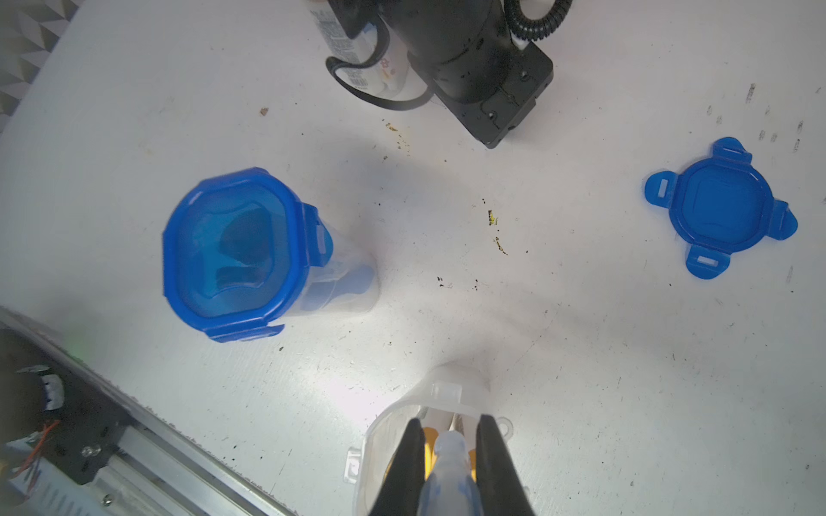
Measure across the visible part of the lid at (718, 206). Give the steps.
Physical size ≈ 9.5 cm
Edge pixels: (676, 230), (765, 181)
Size in the image = √((765 - 676)² + (230 - 181)²) = 102 px
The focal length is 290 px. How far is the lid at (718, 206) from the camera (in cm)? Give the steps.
Distance = focal length · physical size / size in the image = 290 · 9.5 / 102 = 27.0 cm
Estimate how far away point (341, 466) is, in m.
0.270
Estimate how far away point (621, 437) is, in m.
0.254
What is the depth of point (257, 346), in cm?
29.5
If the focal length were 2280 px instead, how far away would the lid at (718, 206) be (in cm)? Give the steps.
Distance = focal length · physical size / size in the image = 2280 · 9.5 / 102 = 212.4 cm
